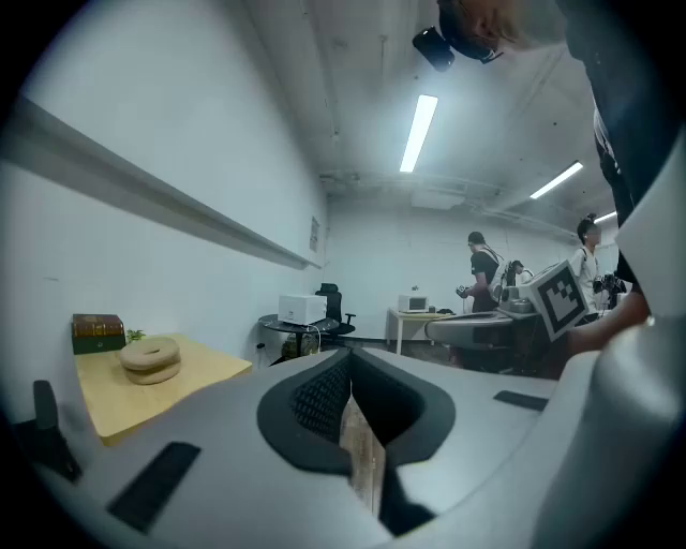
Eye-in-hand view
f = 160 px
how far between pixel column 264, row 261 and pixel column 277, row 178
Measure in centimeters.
Around 88.8 centimeters
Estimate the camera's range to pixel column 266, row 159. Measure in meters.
Around 1.228 meters
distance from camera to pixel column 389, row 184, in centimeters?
Around 307.1 centimeters
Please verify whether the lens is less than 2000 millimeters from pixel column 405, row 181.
No
